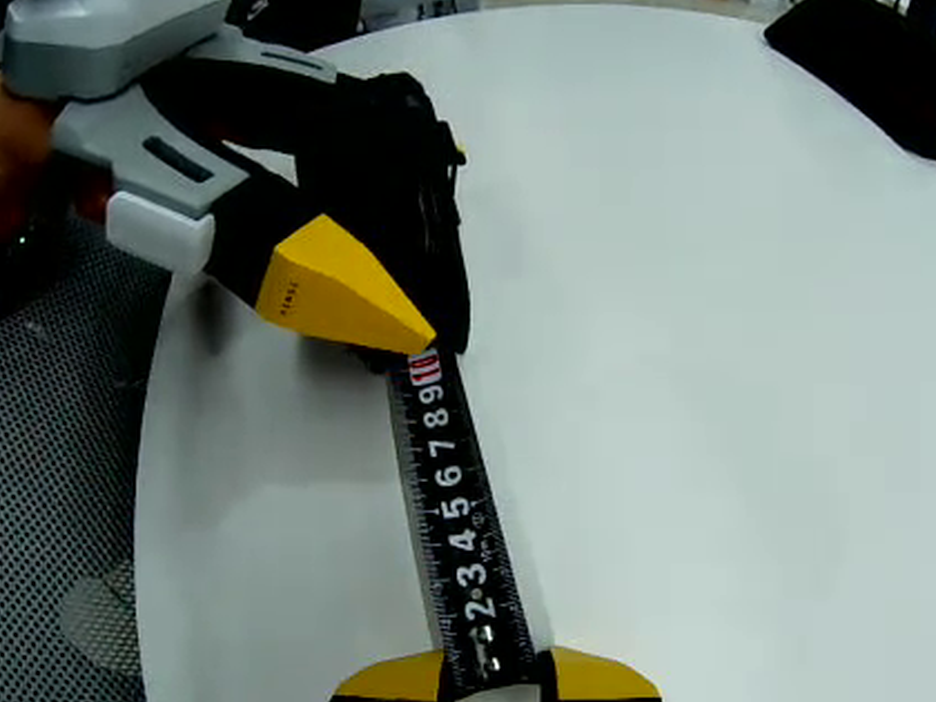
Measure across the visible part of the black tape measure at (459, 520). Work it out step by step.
Physical size ~ 2.3 cm
Endpoints: (413, 533), (494, 511)
Size in the image = sqrt((494 - 413)**2 + (533 - 511)**2) = 84 px
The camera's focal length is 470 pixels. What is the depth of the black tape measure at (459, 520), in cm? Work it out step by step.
Depth = focal length * physical size / size in the image = 470 * 2.3 / 84 = 12.9 cm
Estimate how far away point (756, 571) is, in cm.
13.1
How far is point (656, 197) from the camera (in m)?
0.20
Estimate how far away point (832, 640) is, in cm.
11.7
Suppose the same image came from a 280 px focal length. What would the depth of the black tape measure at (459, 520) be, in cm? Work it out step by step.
Depth = focal length * physical size / size in the image = 280 * 2.3 / 84 = 7.7 cm
